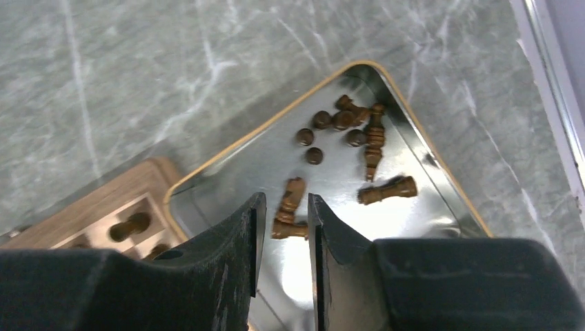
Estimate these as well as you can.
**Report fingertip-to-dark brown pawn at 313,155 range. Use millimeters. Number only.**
111

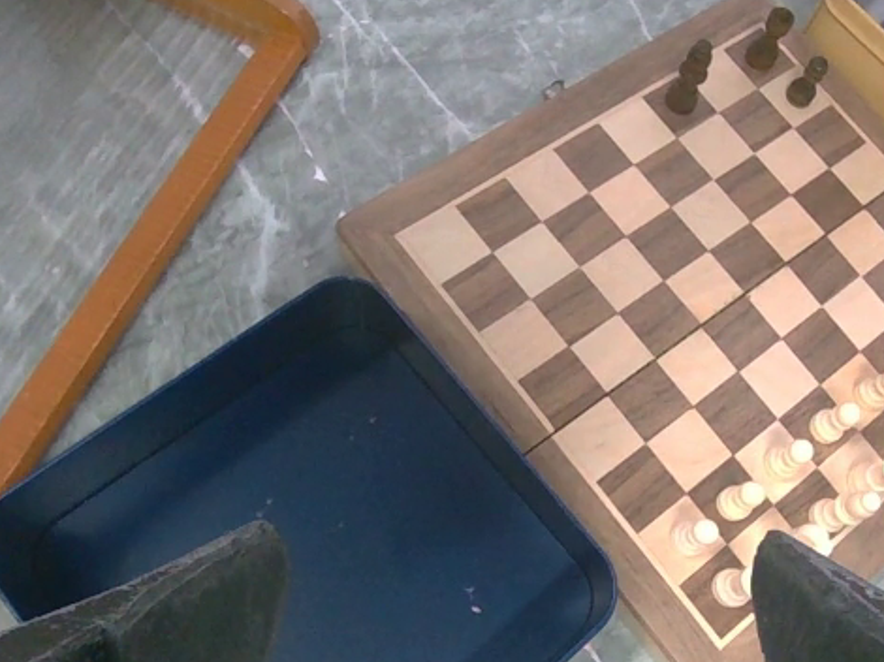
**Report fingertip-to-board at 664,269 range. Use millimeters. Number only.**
284

